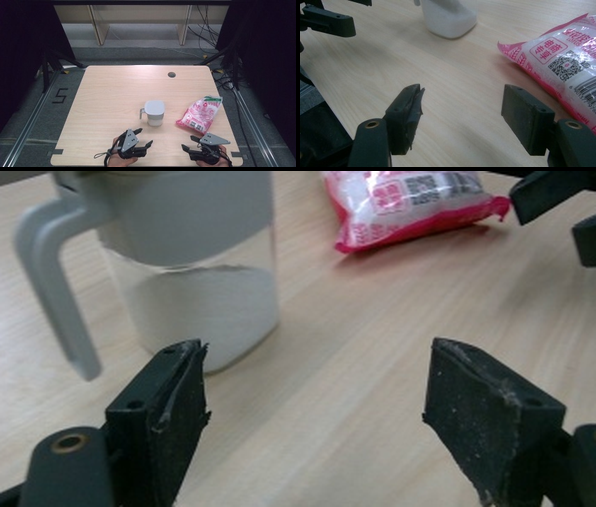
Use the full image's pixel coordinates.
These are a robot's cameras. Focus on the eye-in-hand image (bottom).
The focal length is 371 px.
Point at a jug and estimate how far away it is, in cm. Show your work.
Pixel: (182, 234)
Edge pixels: (17, 255), (273, 255)
Span in pixels = 273 - 17 = 256 px
True span ≈ 10.4 cm
Distance from the camera = focal length * true span / span in pixels = 371 * 10.4 / 256 = 15.1 cm
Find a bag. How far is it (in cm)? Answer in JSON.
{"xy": [404, 187], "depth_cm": 26.2}
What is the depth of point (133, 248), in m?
0.145
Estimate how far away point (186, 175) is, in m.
0.128
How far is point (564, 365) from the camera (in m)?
0.192
